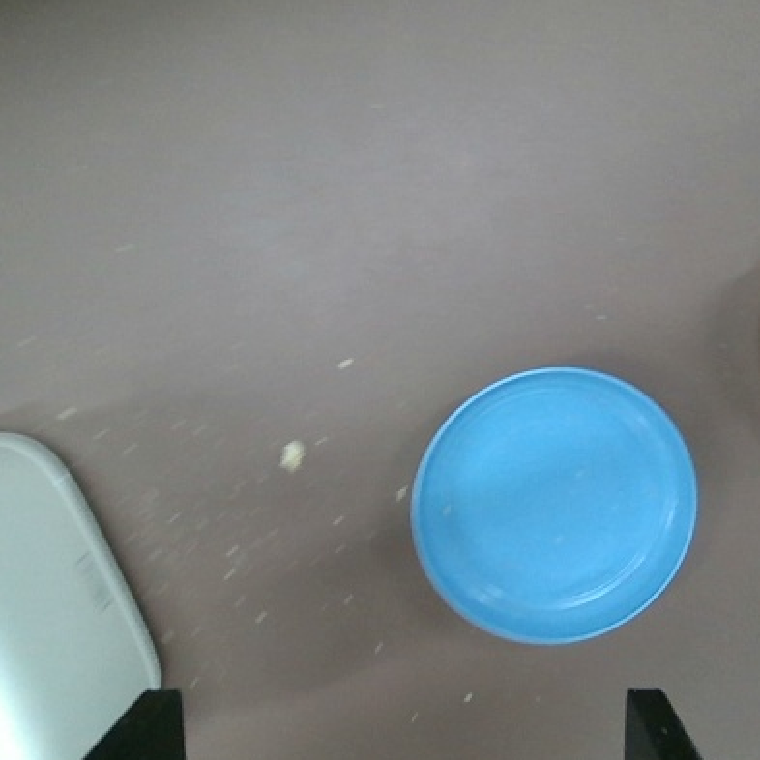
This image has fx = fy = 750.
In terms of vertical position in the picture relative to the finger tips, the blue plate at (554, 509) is further up.
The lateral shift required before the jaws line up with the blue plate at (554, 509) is 81 millimetres right.
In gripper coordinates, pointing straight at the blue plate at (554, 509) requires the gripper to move down.
